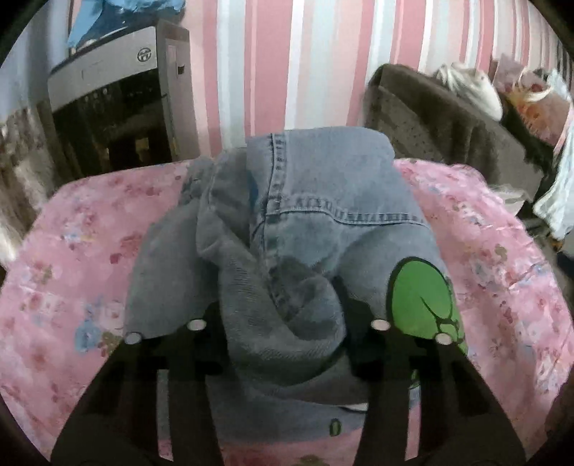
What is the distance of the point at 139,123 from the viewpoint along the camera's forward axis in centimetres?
40.2

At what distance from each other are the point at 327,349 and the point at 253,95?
2.613ft

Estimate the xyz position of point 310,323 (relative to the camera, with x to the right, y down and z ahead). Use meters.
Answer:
(0.010, 0.039, 0.086)

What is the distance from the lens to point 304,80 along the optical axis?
2.125ft

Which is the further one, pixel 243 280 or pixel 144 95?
pixel 144 95

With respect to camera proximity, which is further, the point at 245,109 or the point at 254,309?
the point at 245,109

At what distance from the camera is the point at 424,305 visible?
8.5cm

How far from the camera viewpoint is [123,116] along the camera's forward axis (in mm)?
364

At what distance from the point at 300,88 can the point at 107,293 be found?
0.793 m

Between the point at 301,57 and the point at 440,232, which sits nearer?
the point at 440,232

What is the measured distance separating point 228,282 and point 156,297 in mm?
61

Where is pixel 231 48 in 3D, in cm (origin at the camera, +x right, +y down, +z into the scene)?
(-18.1, -59.4, 52.6)

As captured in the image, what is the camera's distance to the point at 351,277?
10.3 centimetres

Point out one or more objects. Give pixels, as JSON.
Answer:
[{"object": "denim garment", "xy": [323, 222]}, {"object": "pink floral cover", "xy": [82, 251]}]

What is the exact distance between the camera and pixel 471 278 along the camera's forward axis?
0.630ft

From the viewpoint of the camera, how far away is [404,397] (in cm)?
4.1

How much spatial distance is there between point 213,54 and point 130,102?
1.197ft

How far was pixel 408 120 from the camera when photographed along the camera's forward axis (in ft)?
1.762
